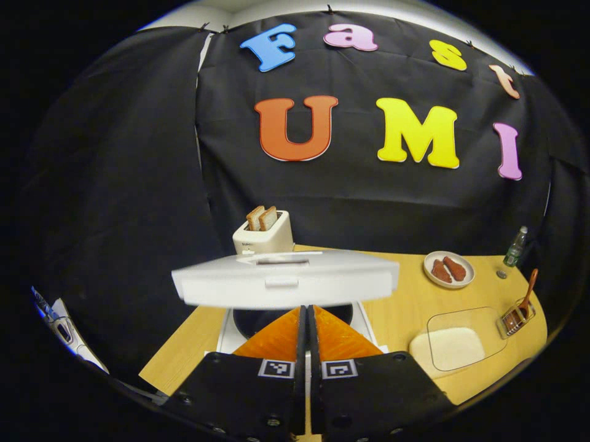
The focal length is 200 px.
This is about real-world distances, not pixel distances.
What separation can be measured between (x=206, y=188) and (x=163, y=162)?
0.801 ft

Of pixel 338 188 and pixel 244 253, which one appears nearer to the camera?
pixel 244 253

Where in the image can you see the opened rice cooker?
(283, 282)

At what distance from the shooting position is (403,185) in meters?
0.617

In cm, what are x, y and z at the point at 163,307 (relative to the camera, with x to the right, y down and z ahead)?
(-56.7, 40.4, 60.7)

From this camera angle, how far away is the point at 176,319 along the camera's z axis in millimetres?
655

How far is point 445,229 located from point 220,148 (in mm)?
981

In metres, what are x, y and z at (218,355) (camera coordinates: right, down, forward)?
(-0.038, 0.071, 0.066)

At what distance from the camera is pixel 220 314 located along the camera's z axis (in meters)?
0.409

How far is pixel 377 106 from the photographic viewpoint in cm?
53.9

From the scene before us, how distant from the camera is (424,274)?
48.5 cm

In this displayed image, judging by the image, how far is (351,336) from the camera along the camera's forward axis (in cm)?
9.3

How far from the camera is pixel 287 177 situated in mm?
713

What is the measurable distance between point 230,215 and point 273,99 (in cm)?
57.9

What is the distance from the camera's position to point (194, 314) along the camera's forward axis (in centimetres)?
40.5

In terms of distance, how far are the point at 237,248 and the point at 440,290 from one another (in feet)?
1.927

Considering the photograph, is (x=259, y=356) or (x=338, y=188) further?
(x=338, y=188)

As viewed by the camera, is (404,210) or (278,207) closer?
(404,210)
